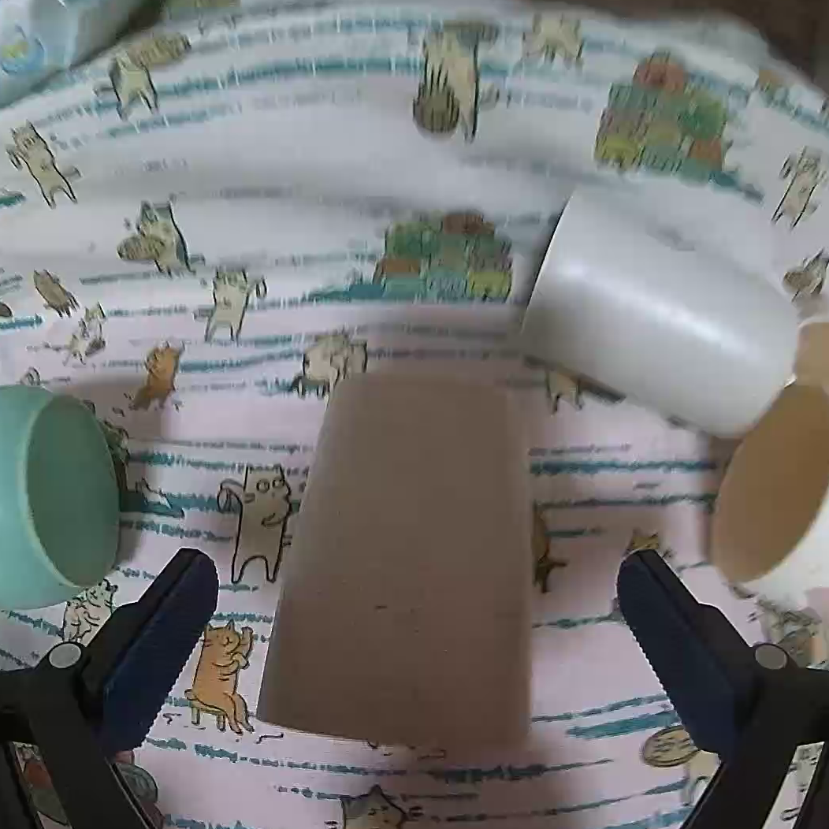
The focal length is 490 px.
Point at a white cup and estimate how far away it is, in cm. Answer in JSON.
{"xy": [659, 315], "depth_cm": 16.4}
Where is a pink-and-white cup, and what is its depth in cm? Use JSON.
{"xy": [821, 504], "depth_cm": 10.6}
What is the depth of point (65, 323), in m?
0.246
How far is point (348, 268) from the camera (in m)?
0.247
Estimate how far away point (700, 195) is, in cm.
19.6
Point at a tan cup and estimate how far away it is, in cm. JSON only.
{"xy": [411, 563], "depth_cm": 10.9}
